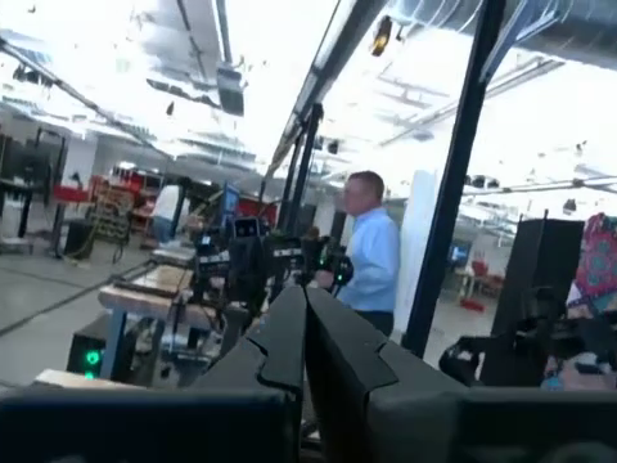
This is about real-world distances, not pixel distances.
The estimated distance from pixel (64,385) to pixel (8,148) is 5.49 m.
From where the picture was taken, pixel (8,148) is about 4.99 m away.
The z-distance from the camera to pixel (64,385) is 0.84 m.
